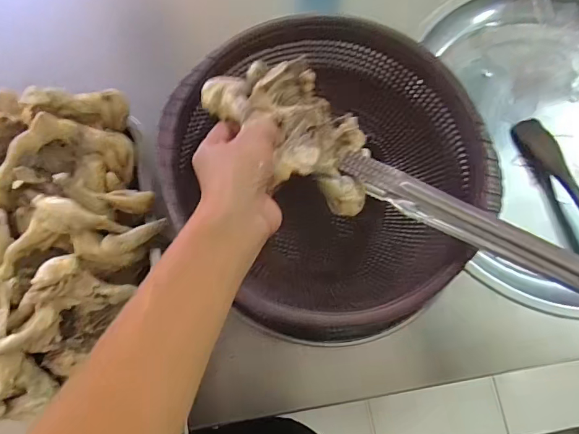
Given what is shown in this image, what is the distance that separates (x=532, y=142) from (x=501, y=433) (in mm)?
1078

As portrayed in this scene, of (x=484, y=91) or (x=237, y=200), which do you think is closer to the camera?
(x=237, y=200)

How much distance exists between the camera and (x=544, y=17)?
0.669m

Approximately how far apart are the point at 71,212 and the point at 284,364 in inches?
22.57

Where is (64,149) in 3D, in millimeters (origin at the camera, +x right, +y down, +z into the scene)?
(-237, -71, 437)

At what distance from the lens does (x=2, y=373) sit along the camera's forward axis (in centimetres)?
38.1

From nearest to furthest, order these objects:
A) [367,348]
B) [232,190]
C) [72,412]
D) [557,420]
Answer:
1. [72,412]
2. [232,190]
3. [367,348]
4. [557,420]

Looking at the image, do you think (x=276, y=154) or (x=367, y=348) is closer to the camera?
(x=276, y=154)

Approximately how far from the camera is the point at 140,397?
9.14 inches

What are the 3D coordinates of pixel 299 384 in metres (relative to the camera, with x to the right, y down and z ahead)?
(0.019, 0.324, 0.828)

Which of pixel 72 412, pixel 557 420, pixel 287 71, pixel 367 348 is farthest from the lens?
pixel 557 420

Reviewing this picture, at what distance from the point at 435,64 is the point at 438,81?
1.9 cm

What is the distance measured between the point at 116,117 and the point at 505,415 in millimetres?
1416

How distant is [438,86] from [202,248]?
330 mm

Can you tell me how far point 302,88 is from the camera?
0.434 metres

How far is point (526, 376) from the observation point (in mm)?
1343

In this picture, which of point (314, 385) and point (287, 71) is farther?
point (314, 385)

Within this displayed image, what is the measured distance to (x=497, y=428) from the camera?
1.332 meters

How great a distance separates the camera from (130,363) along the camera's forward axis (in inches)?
9.26

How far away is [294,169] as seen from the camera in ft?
1.188

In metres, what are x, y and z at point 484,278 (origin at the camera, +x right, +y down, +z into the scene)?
(0.232, 0.074, 0.522)

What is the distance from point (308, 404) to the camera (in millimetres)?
820

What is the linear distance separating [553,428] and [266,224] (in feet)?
4.678
